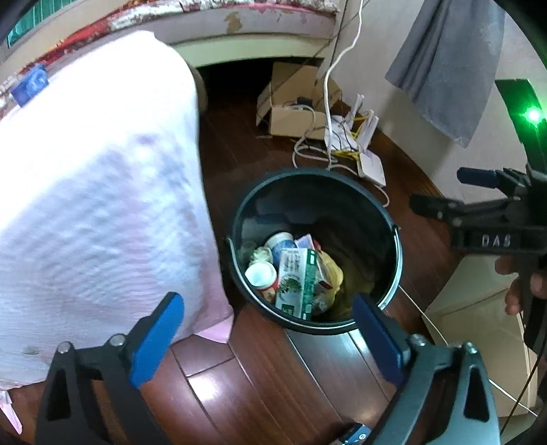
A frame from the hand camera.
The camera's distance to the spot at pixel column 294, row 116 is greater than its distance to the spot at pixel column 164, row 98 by 606 millimeters.
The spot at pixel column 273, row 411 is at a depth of 327 millimeters.
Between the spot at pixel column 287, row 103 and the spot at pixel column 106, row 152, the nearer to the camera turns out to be the spot at pixel column 106, row 152.
